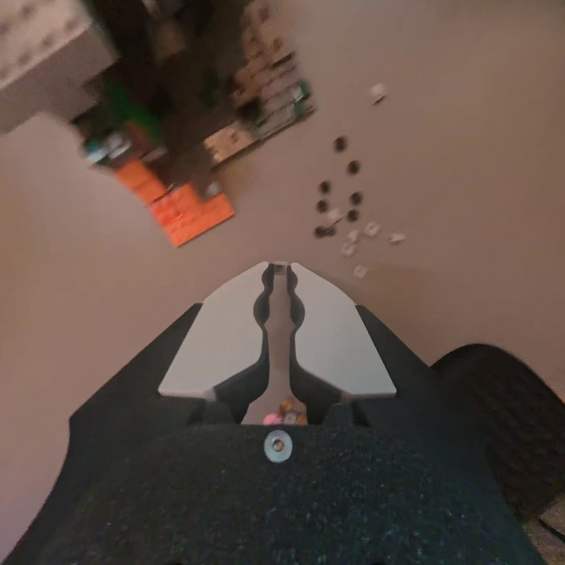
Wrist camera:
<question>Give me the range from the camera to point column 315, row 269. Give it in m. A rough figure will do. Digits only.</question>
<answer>0.18</answer>
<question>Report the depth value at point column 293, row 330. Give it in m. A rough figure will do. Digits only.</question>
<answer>0.19</answer>
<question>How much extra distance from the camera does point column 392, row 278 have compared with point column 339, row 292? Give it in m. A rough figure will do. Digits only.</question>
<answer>0.08</answer>
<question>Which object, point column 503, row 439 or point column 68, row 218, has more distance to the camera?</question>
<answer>point column 503, row 439</answer>
